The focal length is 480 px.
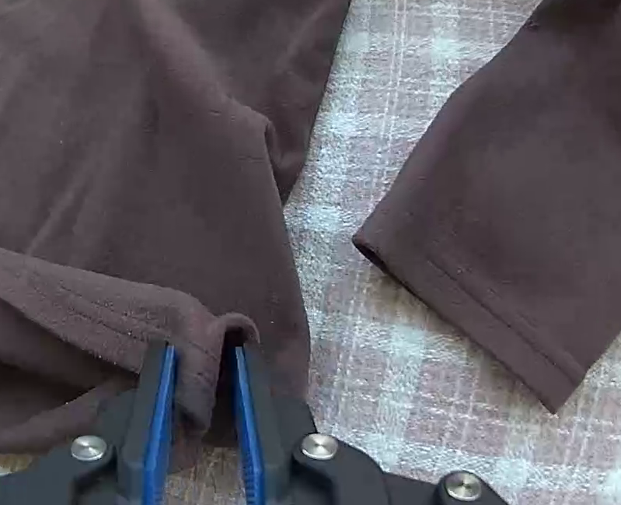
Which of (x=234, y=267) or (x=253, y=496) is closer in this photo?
(x=253, y=496)

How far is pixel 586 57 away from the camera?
6.22 inches

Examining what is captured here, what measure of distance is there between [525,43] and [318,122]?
0.094 m

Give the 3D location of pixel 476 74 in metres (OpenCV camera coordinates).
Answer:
(0.067, -0.067, 0.169)

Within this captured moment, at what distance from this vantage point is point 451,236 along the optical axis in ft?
0.506

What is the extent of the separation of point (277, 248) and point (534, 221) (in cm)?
9.0

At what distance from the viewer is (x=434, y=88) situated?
178 mm

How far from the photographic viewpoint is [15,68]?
223 millimetres

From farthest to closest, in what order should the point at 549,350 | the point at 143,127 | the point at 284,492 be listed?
the point at 143,127 → the point at 549,350 → the point at 284,492

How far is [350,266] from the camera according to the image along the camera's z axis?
17.1 cm

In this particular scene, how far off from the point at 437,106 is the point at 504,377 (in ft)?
0.335

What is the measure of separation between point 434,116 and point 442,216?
0.046m

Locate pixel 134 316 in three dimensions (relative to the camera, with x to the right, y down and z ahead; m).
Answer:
(-0.052, 0.019, 0.134)

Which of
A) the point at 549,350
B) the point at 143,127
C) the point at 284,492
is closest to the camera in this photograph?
the point at 284,492

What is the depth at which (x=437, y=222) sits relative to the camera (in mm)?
155

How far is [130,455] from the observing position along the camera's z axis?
75 mm

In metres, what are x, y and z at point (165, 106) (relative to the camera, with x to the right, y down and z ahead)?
(-0.058, -0.060, 0.182)

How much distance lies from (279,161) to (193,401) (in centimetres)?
9.6

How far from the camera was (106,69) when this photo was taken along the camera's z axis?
8.08 inches

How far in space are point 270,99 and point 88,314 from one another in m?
0.107

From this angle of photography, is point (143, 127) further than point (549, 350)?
Yes

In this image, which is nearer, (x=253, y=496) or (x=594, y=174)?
(x=253, y=496)

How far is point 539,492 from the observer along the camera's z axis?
0.137 m
